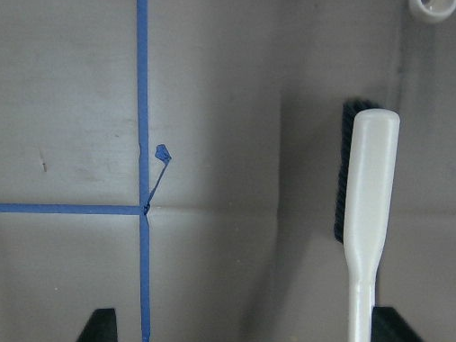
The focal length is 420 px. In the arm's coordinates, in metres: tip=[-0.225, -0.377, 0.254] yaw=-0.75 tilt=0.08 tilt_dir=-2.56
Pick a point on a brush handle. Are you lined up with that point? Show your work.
Brush handle: pixel (375, 132)
Going straight down, the gripper lands at: (233, 171)
Error right in the picture ≈ 0.121 m
Error up in the picture ≈ 0.043 m
Picture right, in the arm's axes = (cos(yaw), sin(yaw)) = (cos(-0.75), sin(-0.75)) = (0.732, -0.682)
Picture up, in the arm's axes = (-sin(yaw), cos(yaw)) = (0.682, 0.732)
Move = error right × picture right + error up × picture up = 0.121 × (0.732, -0.682) + 0.043 × (0.682, 0.732) = (0.118, -0.051) m
Target = tip + move = (-0.225, -0.377) + (0.118, -0.051) = (-0.107, -0.428) m
Distance to move = √(0.118² + (-0.051)²) = 0.129 m
Lined up (within 0.02 m)? 0.129 ≥ 0.02, so no
